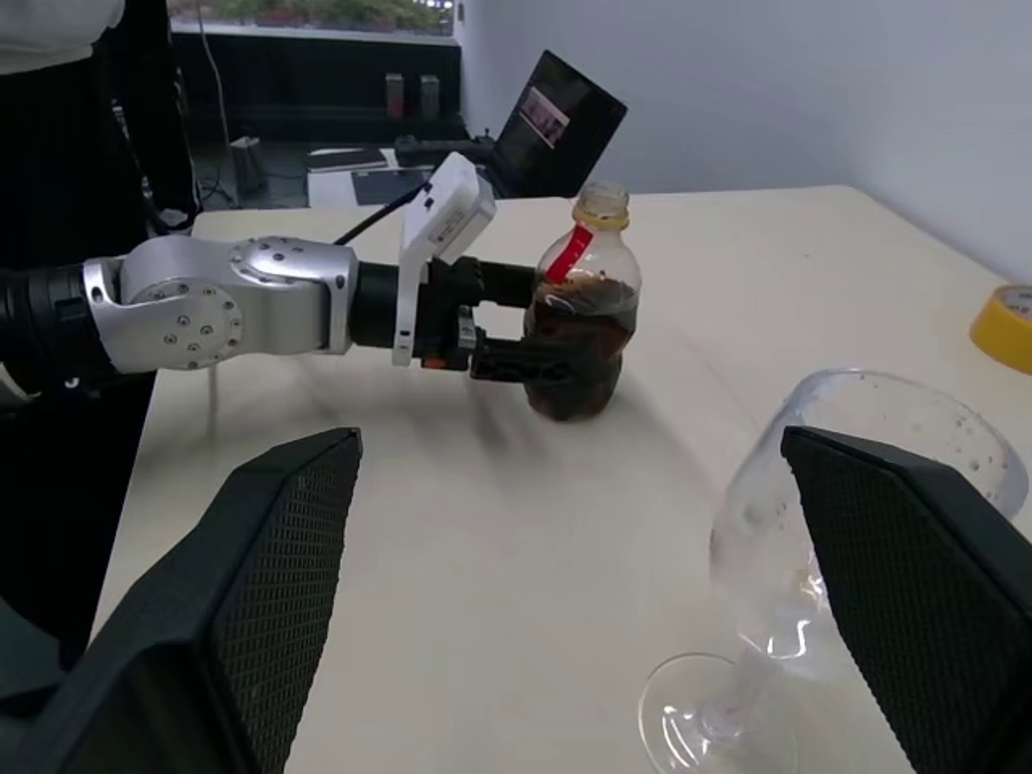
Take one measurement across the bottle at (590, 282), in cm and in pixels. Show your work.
True span ≈ 15.1 cm
Edges: (553, 419), (617, 186)
Span in pixels = sqrt((617 - 553)^2 + (419 - 186)^2) = 242 px
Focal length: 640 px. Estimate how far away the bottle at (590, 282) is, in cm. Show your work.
Depth = focal length * true span / span in pixels = 640 * 15.1 / 242 = 39.9 cm
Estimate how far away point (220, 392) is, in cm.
41.2
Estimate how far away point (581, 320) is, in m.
0.374
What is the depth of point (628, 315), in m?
0.383
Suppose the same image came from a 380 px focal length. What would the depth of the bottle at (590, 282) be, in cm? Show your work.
Depth = focal length * true span / span in pixels = 380 * 15.1 / 242 = 23.7 cm
